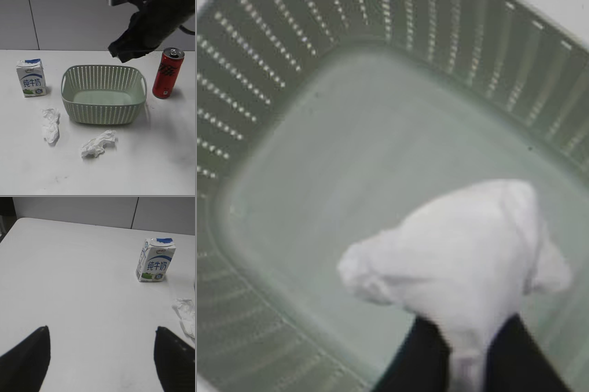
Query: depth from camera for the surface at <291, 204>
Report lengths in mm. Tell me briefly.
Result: The surface at <291, 204> sits about 305 millimetres away.
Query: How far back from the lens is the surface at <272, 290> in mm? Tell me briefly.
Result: Roughly 299 millimetres from the viewpoint.
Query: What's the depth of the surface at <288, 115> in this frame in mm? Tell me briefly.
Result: Maybe 314 millimetres.
